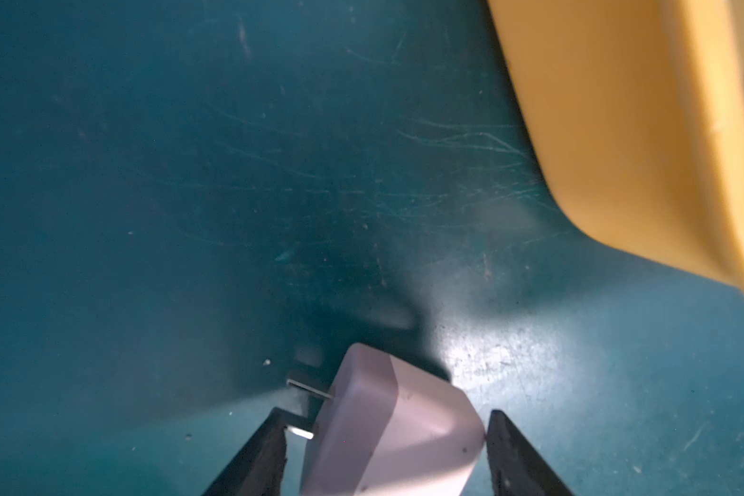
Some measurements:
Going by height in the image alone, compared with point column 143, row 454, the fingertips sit higher.
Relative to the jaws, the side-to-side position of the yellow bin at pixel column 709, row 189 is 0.048 m to the right.
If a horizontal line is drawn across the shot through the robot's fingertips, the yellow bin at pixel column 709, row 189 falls above it.
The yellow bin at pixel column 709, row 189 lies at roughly 0.048 m from the camera.
